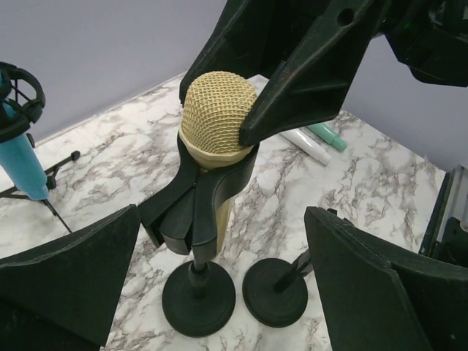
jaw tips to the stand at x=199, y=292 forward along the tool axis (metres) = 0.057
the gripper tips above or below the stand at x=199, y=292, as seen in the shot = above
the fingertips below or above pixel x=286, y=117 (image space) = below
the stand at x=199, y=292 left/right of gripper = left
